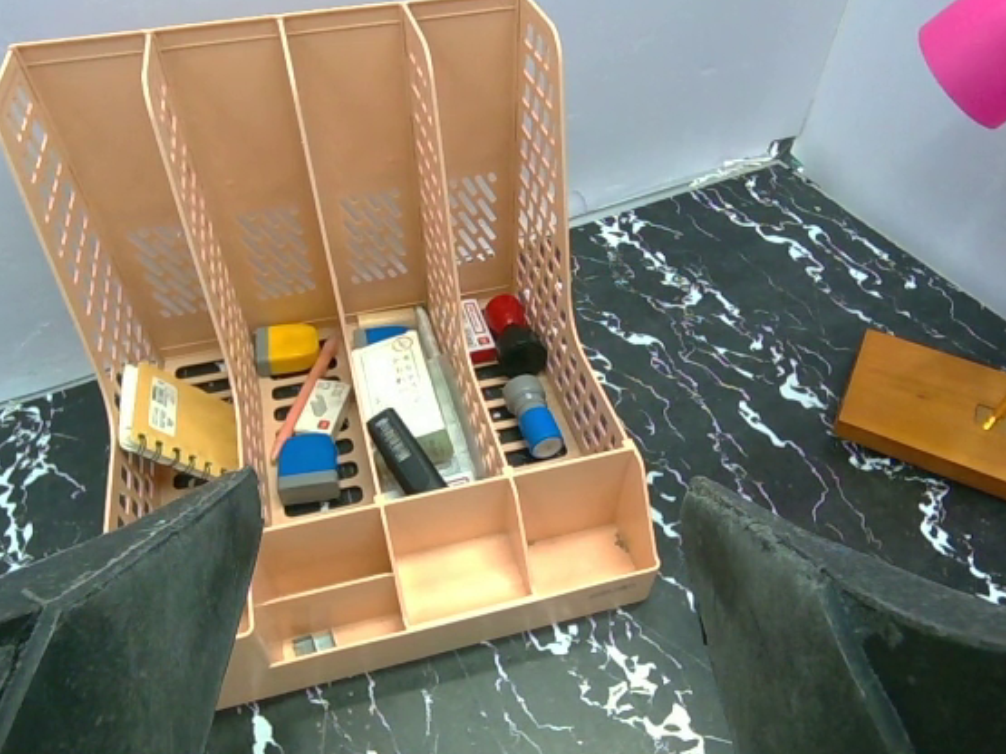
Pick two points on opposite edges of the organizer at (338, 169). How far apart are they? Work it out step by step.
Actual size ≈ 41.2 cm
Opposite edges: (262, 17), (392, 664)
Size in the image = √((392 - 262)² + (664 - 17)²) = 660 px
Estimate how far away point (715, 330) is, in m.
0.643
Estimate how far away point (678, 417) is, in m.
0.577
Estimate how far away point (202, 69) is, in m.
0.454
